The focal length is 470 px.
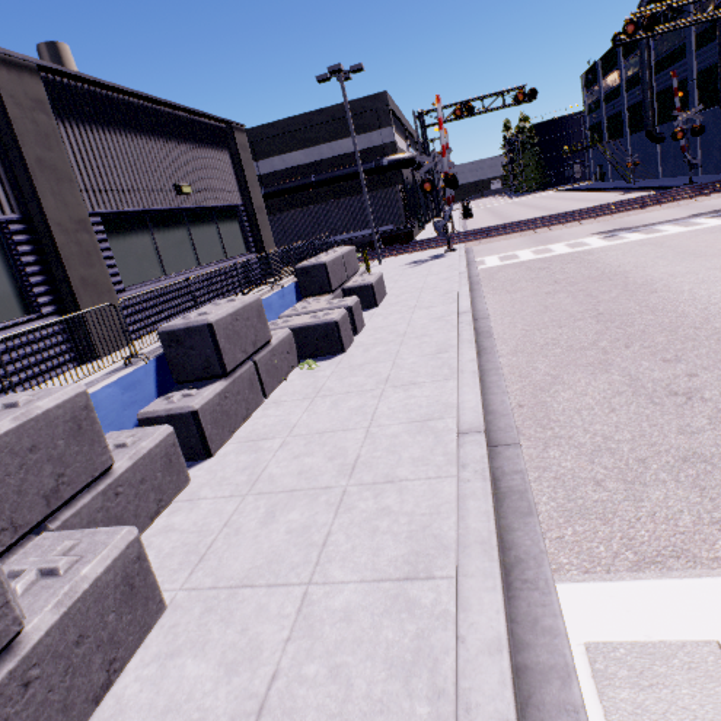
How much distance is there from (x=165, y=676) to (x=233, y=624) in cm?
54

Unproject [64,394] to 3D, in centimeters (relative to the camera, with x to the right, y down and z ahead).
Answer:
(-288, 31, 473)

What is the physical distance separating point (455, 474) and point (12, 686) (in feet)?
12.4

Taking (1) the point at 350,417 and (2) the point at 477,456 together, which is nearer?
(2) the point at 477,456

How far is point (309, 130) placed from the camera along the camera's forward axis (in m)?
34.2

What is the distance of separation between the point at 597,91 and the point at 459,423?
69308 mm

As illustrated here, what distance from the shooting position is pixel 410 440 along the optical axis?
602 centimetres

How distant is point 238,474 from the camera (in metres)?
6.26

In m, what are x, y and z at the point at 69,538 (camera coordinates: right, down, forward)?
(-2.39, 1.44, 4.09)

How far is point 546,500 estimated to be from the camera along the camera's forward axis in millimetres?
4771

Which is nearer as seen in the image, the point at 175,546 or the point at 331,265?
the point at 175,546

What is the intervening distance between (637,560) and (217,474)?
4.85 m

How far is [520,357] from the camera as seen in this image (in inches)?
335

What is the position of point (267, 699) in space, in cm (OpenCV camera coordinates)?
(-60, 219, 326)

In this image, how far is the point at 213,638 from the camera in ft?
12.6

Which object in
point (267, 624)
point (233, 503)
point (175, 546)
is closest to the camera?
point (267, 624)

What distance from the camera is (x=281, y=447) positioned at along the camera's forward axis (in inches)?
263

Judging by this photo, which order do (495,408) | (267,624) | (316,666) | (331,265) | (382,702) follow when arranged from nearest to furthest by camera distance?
(382,702)
(316,666)
(267,624)
(495,408)
(331,265)

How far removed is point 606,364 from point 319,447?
474 cm

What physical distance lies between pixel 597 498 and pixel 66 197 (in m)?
9.12

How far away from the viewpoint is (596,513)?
443 centimetres

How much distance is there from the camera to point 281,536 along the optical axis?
4814 millimetres

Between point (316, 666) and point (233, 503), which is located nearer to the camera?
point (316, 666)
